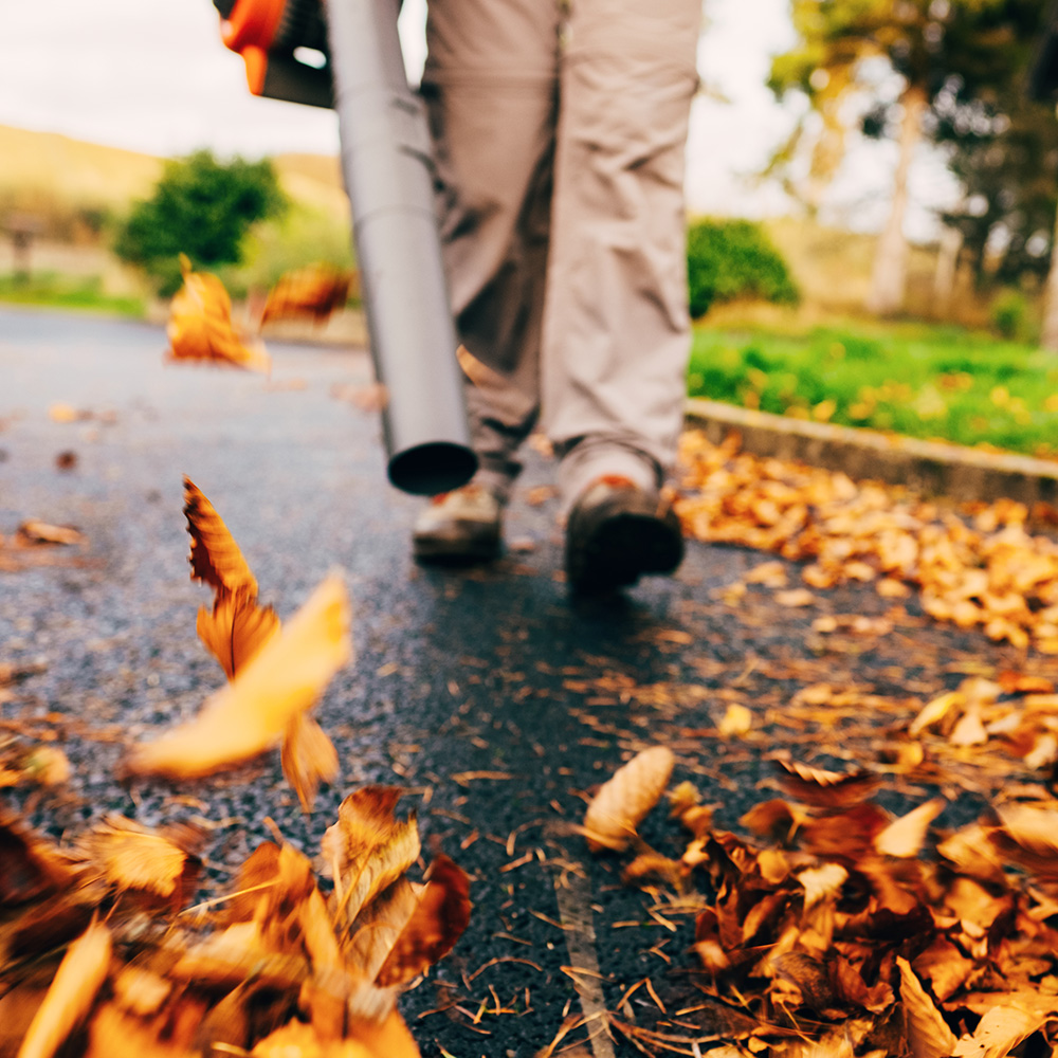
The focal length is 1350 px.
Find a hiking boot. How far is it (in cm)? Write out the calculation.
Location: (620, 535)
Edge pixels: (566, 558), (675, 513)
Size in the image = √((675 - 566)² + (558 - 513)²) = 118 px
Real size ≈ 11.5 cm
Distance = focal length · real size / size in the image = 1350 · 11.5 / 118 = 131.6 cm
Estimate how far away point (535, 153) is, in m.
1.392
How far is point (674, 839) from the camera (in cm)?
117.1
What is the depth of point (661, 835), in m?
1.173
